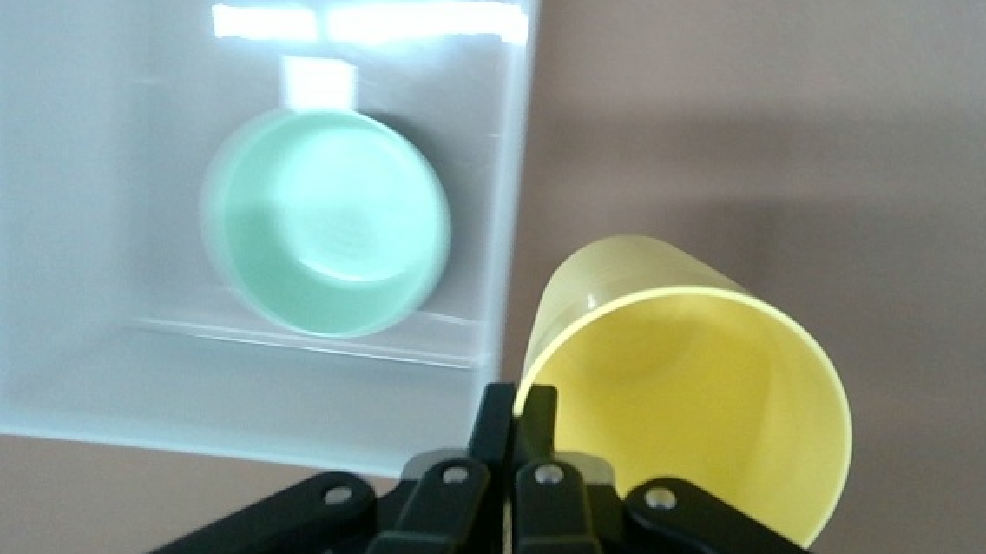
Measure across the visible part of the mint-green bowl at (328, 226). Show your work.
Real size ≈ 12.4 cm
Edges: (325, 110), (325, 336)
Apparent size = 336 − 110 = 226 px
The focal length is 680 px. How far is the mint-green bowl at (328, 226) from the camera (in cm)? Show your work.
Depth = focal length × real size ÷ apparent size = 680 × 12.4 ÷ 226 = 37.3 cm
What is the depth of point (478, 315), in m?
0.393
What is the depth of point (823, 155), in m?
0.376
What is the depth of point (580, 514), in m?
0.105
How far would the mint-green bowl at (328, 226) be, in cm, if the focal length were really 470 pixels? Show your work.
Depth = focal length × real size ÷ apparent size = 470 × 12.4 ÷ 226 = 25.8 cm
